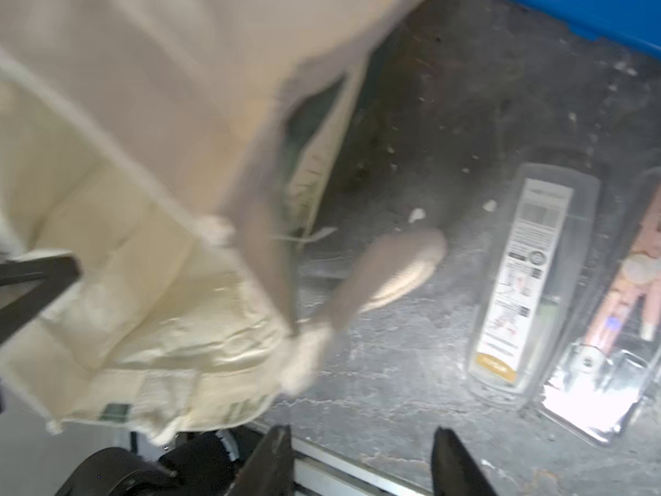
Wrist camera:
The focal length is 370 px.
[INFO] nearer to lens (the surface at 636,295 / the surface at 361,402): surface at 636,295
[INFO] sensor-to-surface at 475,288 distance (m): 0.240
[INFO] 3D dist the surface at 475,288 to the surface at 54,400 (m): 0.263
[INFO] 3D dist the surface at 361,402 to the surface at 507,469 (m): 0.118
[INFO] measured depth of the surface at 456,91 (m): 0.238
